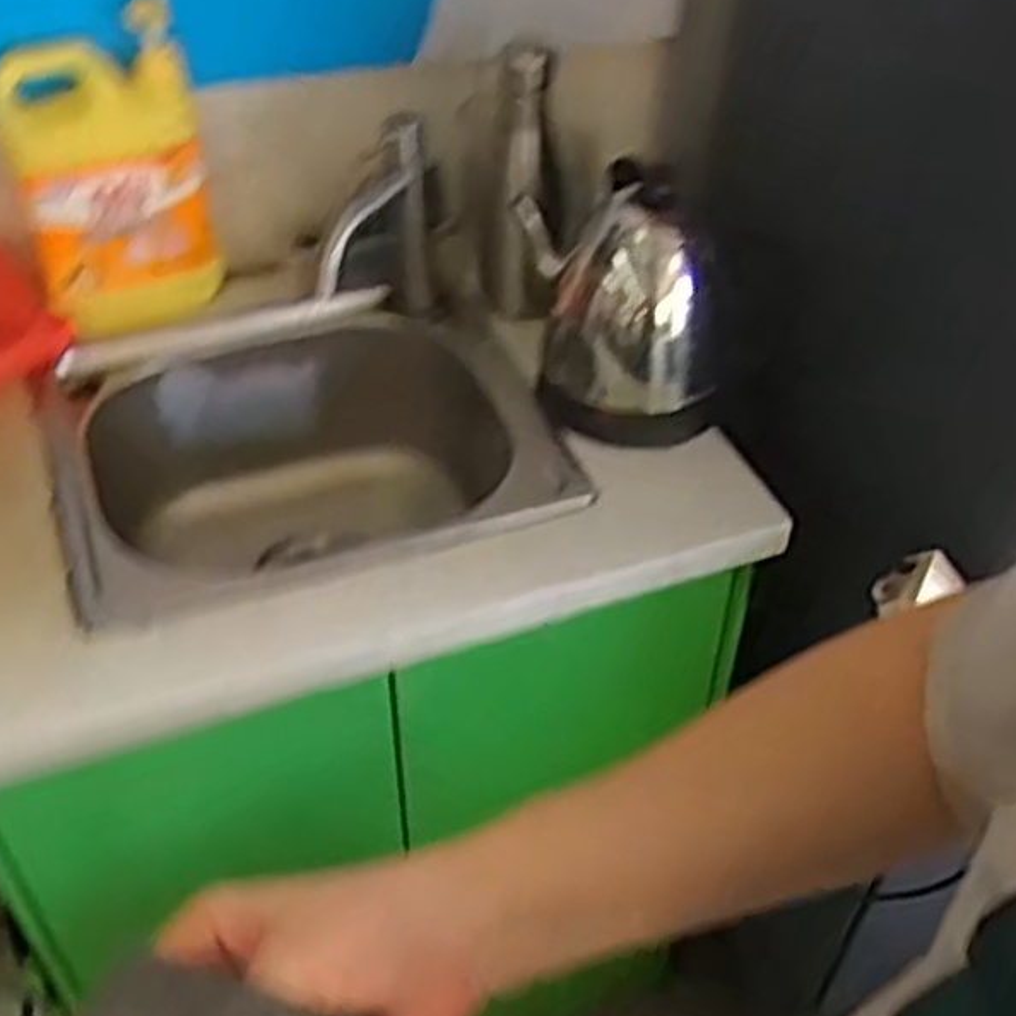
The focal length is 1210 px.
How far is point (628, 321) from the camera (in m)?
0.847
